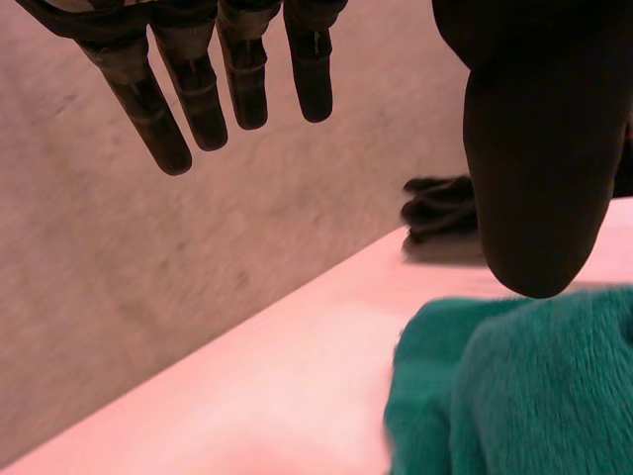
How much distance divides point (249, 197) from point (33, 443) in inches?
18.72

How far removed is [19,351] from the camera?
1.650 feet

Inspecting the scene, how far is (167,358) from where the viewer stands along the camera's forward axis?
615 millimetres

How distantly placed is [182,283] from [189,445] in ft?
0.980

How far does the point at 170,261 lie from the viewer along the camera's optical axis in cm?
62.5

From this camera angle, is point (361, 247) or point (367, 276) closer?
point (367, 276)

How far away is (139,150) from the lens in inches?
23.76

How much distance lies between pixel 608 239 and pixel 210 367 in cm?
55.5

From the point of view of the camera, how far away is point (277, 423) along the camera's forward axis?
1.209 feet

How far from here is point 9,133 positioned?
0.507 metres

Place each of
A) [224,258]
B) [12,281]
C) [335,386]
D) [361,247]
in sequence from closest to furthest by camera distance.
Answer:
[335,386]
[12,281]
[224,258]
[361,247]

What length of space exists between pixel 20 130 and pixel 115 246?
0.194m

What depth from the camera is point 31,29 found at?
527 mm

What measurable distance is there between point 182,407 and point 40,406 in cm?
21.2

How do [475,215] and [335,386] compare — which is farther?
[475,215]

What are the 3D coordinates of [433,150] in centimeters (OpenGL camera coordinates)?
(31.6, 24.5, -105.4)

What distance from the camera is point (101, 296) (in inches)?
22.16

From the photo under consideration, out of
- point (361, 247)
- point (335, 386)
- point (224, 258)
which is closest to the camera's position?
point (335, 386)

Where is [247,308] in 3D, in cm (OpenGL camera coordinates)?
(-12.6, -12.2, -70.2)

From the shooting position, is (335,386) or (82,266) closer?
(335,386)

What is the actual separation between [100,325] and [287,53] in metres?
0.603

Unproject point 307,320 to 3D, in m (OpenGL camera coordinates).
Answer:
(-0.016, -0.120, -0.590)

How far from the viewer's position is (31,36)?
0.526 meters
